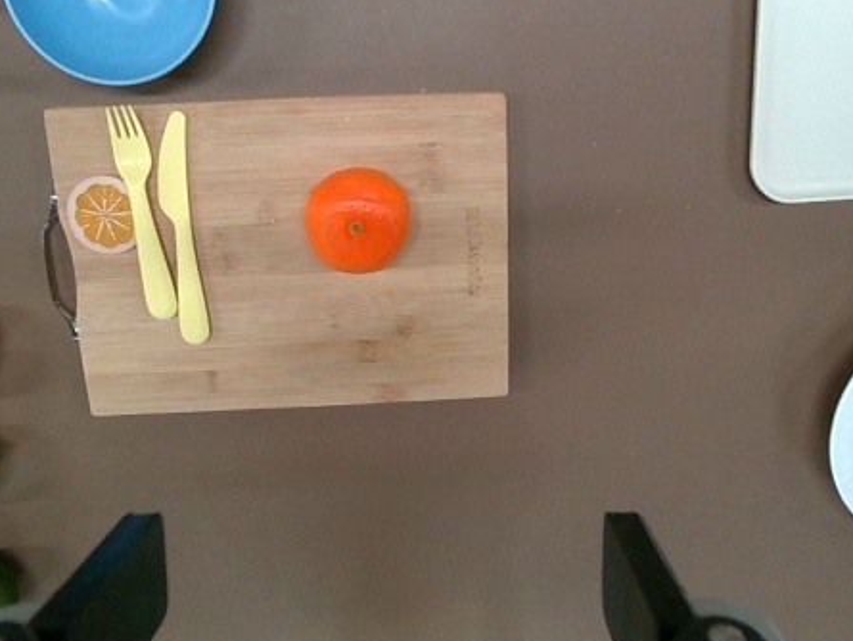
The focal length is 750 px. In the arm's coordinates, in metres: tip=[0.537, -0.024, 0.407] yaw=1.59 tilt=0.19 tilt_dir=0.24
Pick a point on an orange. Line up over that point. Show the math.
Orange: pixel (357, 219)
Going straight down, the gripper lands at: (395, 199)
Gap right in the picture ≈ -0.025 m
Gap up in the picture ≈ -0.011 m
Picture right, in the arm's axes = (cos(yaw), sin(yaw)) = (cos(1.59), sin(1.59)) = (-0.019, 1.000)
Picture up, in the arm's axes = (-sin(yaw), cos(yaw)) = (-1.000, -0.019)
Move = gap right × picture right + gap up × picture up = -0.025 × (-0.019, 1.000) + (-0.011) × (-1.000, -0.019) = (0.011, -0.025) m
Target = tip + move = (0.537, -0.024) + (0.011, -0.025) = (0.548, -0.049) m
Distance to move = √(0.011² + (-0.025)²) = 0.027 m
Lined up to begin with (within 0.02 m)? 0.027 ≥ 0.02, so no
